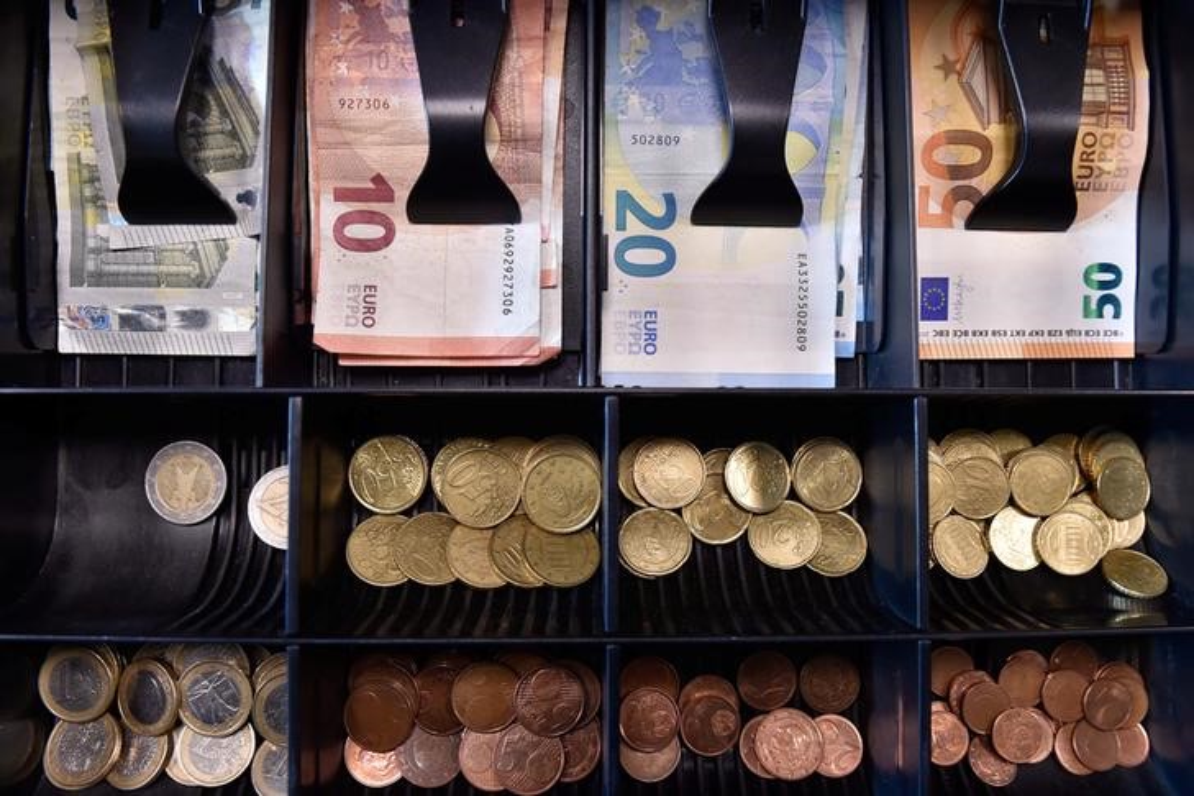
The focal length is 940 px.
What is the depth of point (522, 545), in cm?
27.9
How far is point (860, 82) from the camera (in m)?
0.286
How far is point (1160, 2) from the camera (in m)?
0.287
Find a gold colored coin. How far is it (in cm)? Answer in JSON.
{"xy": [387, 475], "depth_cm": 28.5}
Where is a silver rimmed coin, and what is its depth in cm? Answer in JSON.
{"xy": [186, 483], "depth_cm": 28.9}
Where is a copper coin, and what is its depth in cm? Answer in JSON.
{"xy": [548, 701], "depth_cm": 27.3}
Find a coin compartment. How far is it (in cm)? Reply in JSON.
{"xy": [414, 599], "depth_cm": 28.0}
